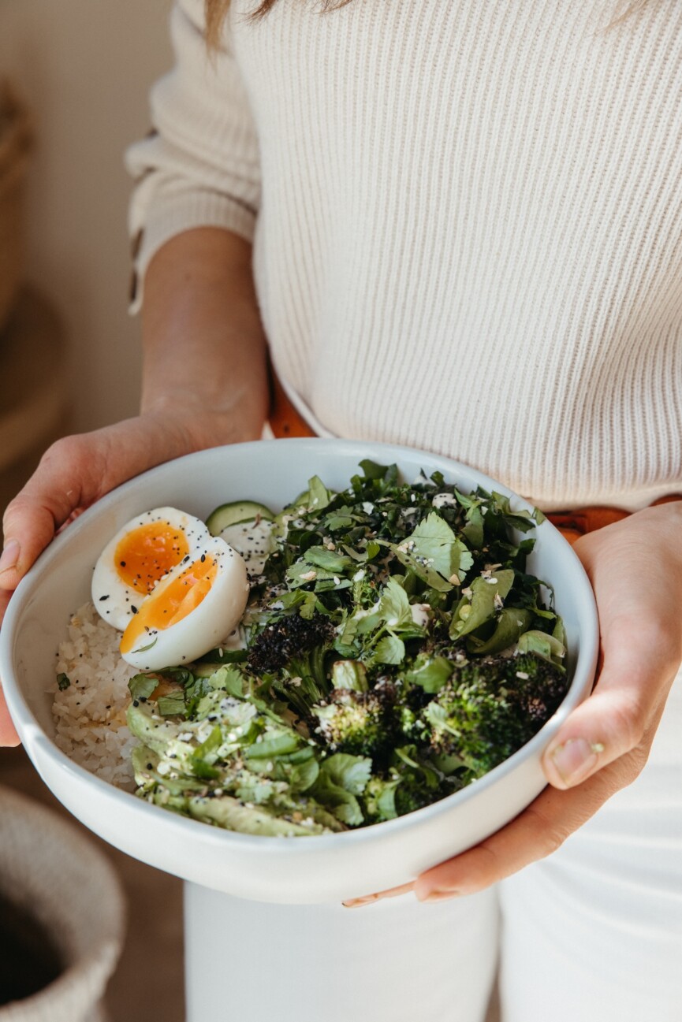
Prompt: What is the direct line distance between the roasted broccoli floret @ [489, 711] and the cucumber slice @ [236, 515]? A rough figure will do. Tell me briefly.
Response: Approximately 17 cm.

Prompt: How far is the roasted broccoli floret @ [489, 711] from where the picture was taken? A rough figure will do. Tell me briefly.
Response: The depth is 47 cm.

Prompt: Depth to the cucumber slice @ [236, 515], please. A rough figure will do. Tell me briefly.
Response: Close to 60 cm.

